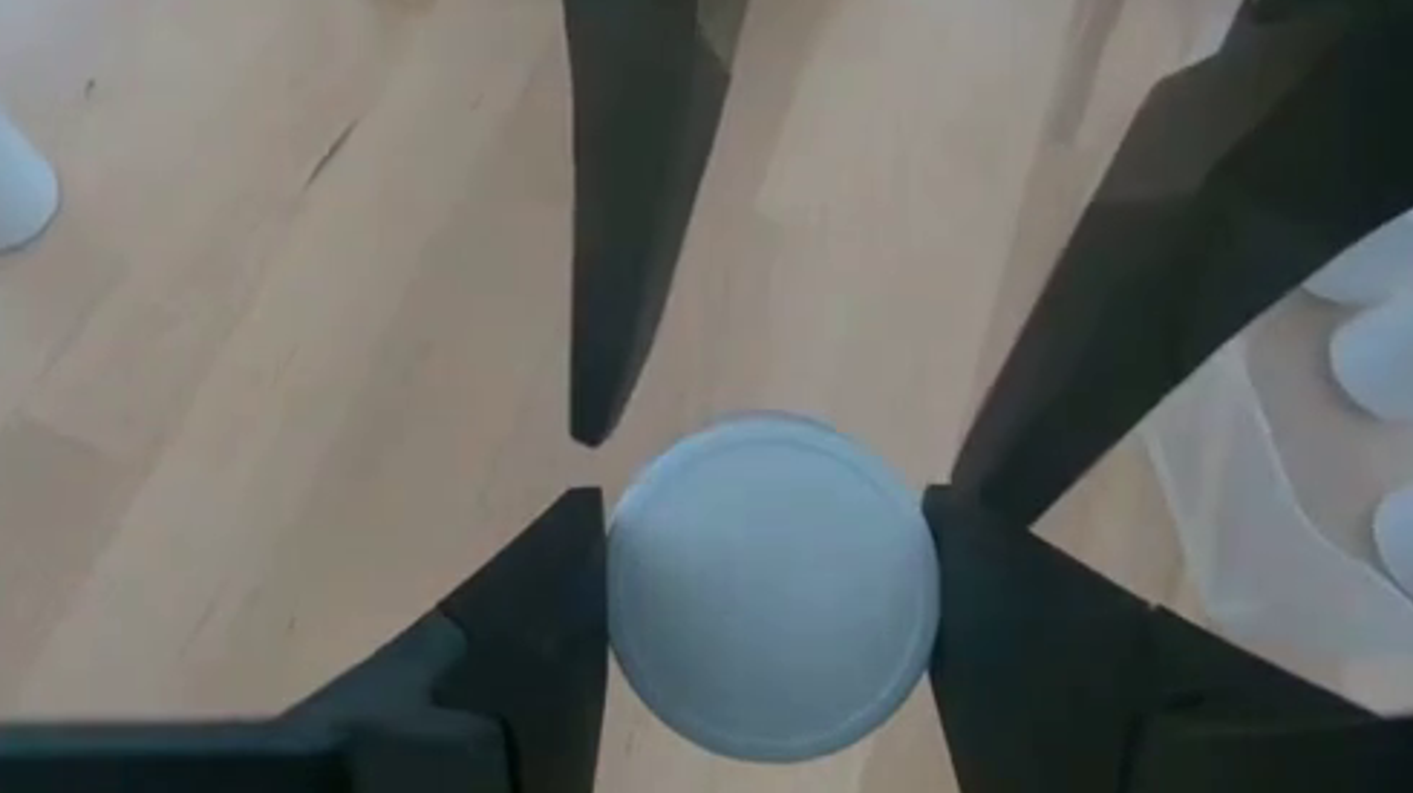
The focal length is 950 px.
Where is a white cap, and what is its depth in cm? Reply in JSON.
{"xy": [771, 540], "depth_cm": 10.6}
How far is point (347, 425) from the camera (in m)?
0.299
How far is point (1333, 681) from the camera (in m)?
0.308
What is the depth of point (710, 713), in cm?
10.4
